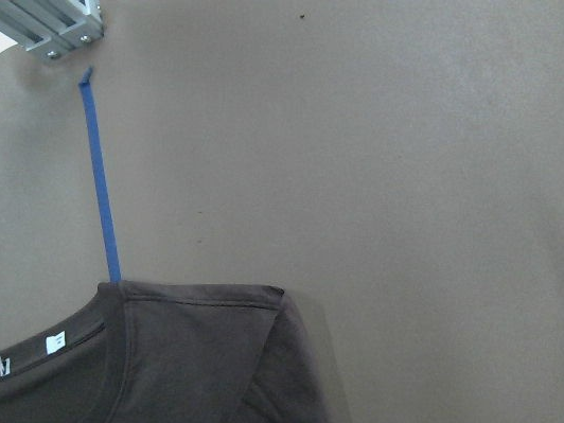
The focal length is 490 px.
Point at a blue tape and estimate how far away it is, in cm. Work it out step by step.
Position in the image: (85, 85)
Edges: (84, 73), (114, 281)
Span in the image = √((114 − 84)² + (281 − 73)²) = 210 px
Real span ≈ 17.5 cm
Distance from the camera = focal length × real span ÷ span in the image = 490 × 17.5 ÷ 210 = 40.8 cm
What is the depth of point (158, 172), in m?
0.37
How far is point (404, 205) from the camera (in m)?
0.31
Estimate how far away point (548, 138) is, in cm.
29.2
